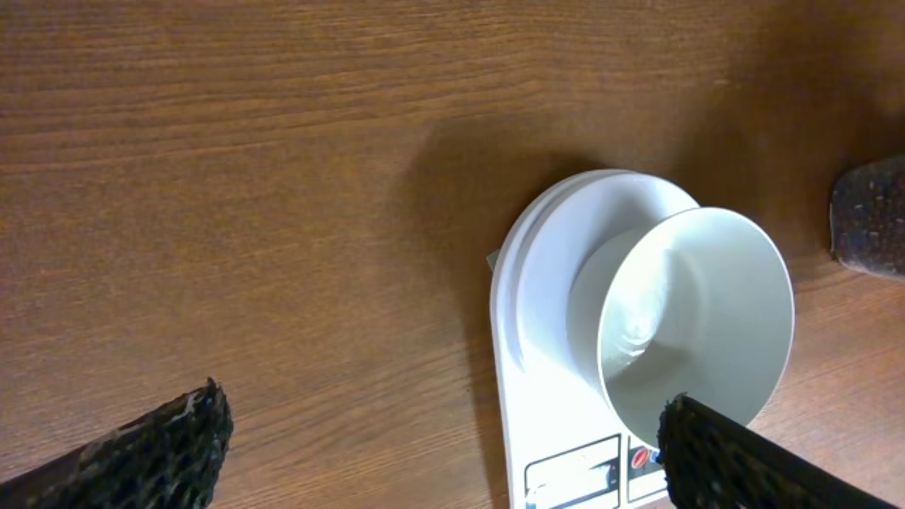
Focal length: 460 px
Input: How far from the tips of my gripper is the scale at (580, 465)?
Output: approx. 222 mm
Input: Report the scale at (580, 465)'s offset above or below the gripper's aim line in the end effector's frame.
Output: 167 mm down
